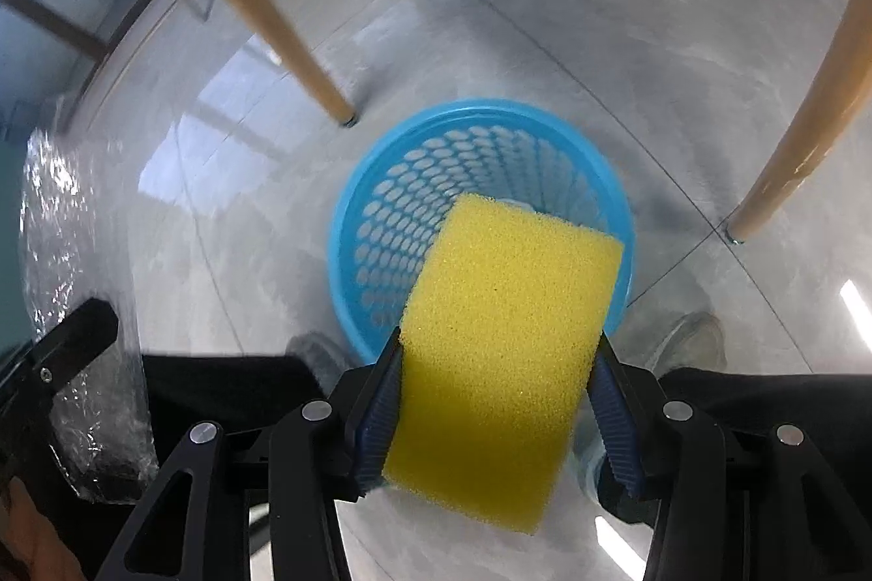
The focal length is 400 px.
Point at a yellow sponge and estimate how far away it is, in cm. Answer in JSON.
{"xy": [512, 291], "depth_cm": 11.2}
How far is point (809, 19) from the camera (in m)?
0.53
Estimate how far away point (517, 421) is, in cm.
9.7
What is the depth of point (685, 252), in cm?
52.3
